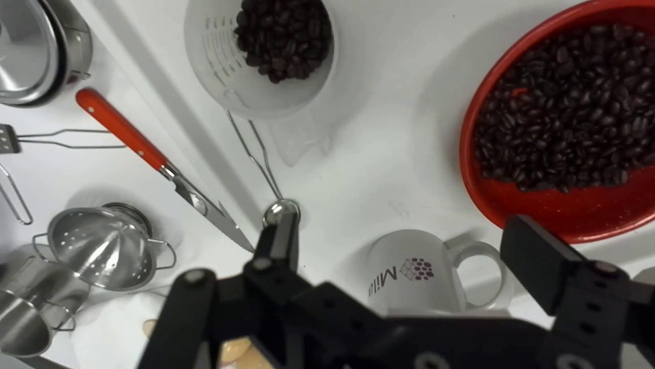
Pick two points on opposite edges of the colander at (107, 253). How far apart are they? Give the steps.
Physical size: about 9.7 cm
Edge pixels: (66, 210), (140, 287)
Size in pixels = sqrt((140 - 66)^2 + (287 - 210)^2) = 107 px
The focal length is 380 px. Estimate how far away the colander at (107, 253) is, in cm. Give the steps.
Distance from the camera = focal length * physical size / size in pixels = 380 * 9.7 / 107 = 34.4 cm
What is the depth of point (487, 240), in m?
0.343
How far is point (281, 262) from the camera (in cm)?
11.9
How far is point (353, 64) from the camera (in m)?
0.281
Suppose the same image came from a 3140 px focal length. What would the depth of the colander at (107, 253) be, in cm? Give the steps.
Distance from the camera = focal length * physical size / size in pixels = 3140 * 9.7 / 107 = 284.7 cm
